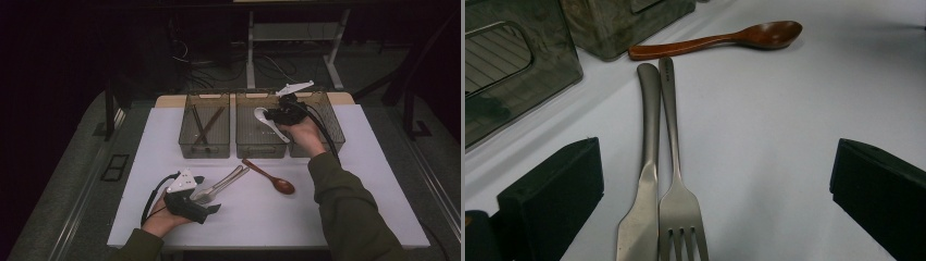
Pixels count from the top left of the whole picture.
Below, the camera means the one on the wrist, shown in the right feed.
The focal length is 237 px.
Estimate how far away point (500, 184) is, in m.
0.137
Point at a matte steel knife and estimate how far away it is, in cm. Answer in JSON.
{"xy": [647, 180], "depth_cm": 14.4}
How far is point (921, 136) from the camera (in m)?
0.187
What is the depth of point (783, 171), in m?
0.158
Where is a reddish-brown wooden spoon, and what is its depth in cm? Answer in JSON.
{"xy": [721, 38], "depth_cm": 23.7}
